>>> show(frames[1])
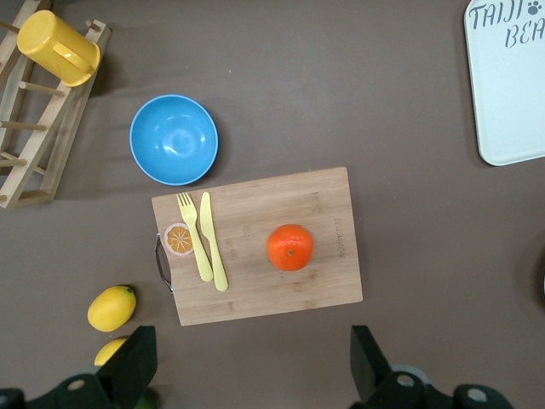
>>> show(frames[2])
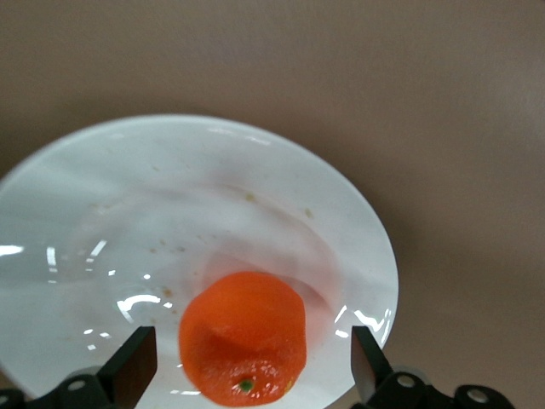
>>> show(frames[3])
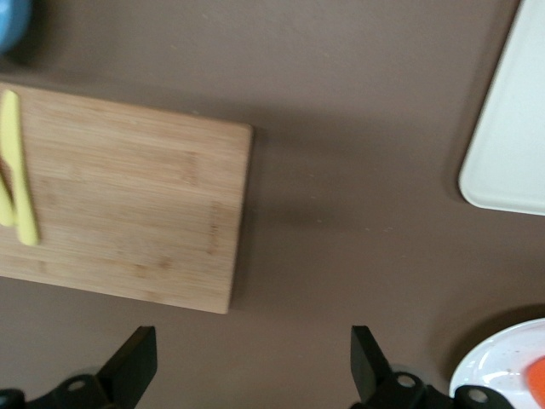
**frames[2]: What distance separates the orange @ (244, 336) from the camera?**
0.165 m from the camera.

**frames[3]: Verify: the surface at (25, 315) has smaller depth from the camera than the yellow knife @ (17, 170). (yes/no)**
no

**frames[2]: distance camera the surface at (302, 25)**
Estimated at 0.153 m.

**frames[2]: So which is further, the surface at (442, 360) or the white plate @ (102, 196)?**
It would be the surface at (442, 360).

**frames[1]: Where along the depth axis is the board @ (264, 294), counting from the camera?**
Its depth is about 0.577 m.

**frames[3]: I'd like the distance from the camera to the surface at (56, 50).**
0.312 m.

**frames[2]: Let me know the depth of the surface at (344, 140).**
Depth: 0.179 m.

